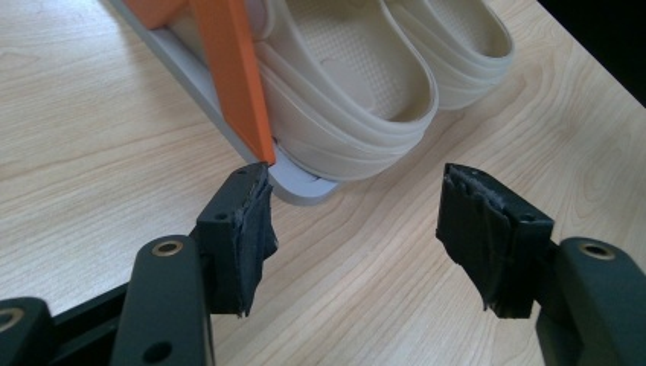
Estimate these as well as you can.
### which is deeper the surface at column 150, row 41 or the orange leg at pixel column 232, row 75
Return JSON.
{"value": "surface at column 150, row 41"}

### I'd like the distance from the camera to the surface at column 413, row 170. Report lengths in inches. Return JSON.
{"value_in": 9.2}

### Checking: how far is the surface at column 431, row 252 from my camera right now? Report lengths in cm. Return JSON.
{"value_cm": 20.9}

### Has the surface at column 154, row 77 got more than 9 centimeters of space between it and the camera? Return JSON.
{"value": true}

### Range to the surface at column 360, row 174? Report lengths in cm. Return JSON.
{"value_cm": 18.0}

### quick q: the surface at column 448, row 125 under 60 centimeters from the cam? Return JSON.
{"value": true}

